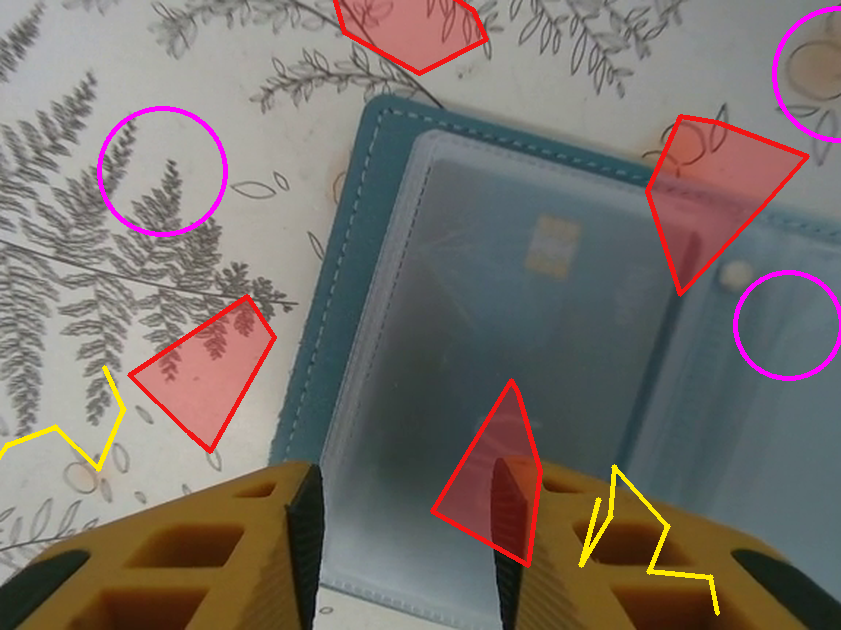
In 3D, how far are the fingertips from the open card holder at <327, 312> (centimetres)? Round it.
approx. 4 cm
